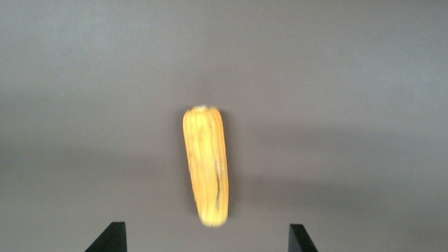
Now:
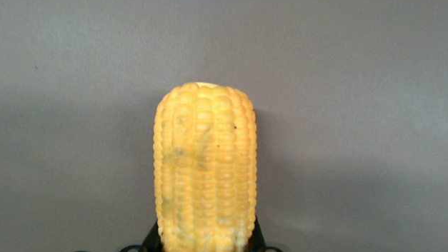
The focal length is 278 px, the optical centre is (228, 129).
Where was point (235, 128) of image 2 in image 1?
[212, 126]
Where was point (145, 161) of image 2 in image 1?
[176, 141]
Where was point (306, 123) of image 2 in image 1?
[246, 117]
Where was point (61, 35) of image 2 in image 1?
[130, 87]
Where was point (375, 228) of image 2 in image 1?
[282, 160]
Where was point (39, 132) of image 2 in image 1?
[126, 132]
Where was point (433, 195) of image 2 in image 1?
[307, 143]
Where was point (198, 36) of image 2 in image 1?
[193, 82]
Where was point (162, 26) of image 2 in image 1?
[176, 79]
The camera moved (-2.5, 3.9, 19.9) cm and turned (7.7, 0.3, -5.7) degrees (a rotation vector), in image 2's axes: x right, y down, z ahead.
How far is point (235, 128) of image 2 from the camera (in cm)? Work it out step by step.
Same point in image 1: (212, 126)
Lens distortion: small
Corrected for the turn = (212, 126) rotated by (-7.7, -0.3, 5.7) degrees = (209, 162)
Disparity in y = 162 − 128 = 34 px
Pixels from centre = 162 − 129 = 33 px
Depth = (focal length × move down − pixels from centre × move ahead) ÷ disparity = (278 × 3.9 − 33 × 19.9) ÷ 34 = (1084.2 − 656.7) ÷ 34 = 427.5 ÷ 34 = 12.6 cm
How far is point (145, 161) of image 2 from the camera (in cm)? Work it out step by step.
Same point in image 1: (176, 141)
Lens distortion: small
Corrected for the turn = (176, 141) rotated by (-7.7, -0.3, 5.7) degrees = (171, 173)
Disparity in x = 171 − 145 = 26 px
Pixels from centre = 171 − 228 = -57 px
Depth = (focal length × move right − pixels from centre × move ahead) ÷ disparity = (278 × (-2.5) − (-57) × 19.9) ÷ 26 = (-695 − (-1134.3)) ÷ 26 = 439.3 ÷ 26 = 16.9 cm
